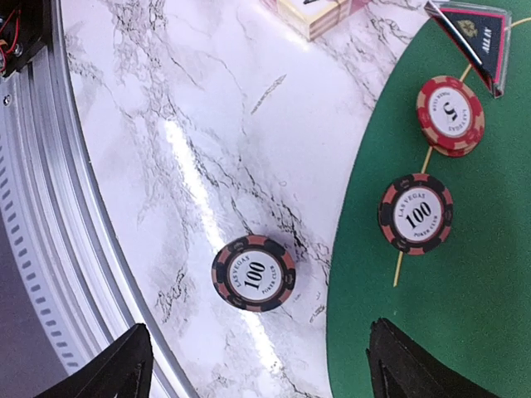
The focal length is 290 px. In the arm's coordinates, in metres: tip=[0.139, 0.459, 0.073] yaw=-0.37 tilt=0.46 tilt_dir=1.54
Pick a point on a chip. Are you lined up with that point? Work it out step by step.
Chip: pixel (253, 269)
Where the gripper would land: (274, 299)
Error right in the image: about -0.011 m
Error up in the image: about 0.015 m
Image right, in the arm's axes = (cos(yaw), sin(yaw)) = (cos(-0.37), sin(-0.37)) = (0.932, -0.362)
Image up, in the arm's axes = (-sin(yaw), cos(yaw)) = (0.362, 0.932)
Move = error right * image right + error up * image up = -0.011 * (0.932, -0.362) + 0.015 * (0.362, 0.932) = (-0.005, 0.018) m
New position = tip + move = (0.139, 0.459) + (-0.005, 0.018) = (0.134, 0.477) m
Distance to move = sqrt((-0.005)^2 + 0.018^2) = 0.019 m
Lined up (within 0.02 m)? 0.019 < 0.02, so yes
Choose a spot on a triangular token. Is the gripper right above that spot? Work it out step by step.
Triangular token: pixel (478, 28)
Where the gripper would land: (274, 299)
Error right in the image: about 0.128 m
Error up in the image: about 0.153 m
Image right, in the arm's axes = (cos(yaw), sin(yaw)) = (cos(-0.37), sin(-0.37)) = (0.932, -0.362)
Image up, in the arm's axes = (-sin(yaw), cos(yaw)) = (0.362, 0.932)
Move = error right * image right + error up * image up = 0.128 * (0.932, -0.362) + 0.153 * (0.362, 0.932) = (0.175, 0.096) m
New position = tip + move = (0.139, 0.459) + (0.175, 0.096) = (0.314, 0.555) m
Distance to move = sqrt(0.175^2 + 0.096^2) = 0.200 m
Lined up (within 0.02 m)? 0.200 >= 0.02, so no
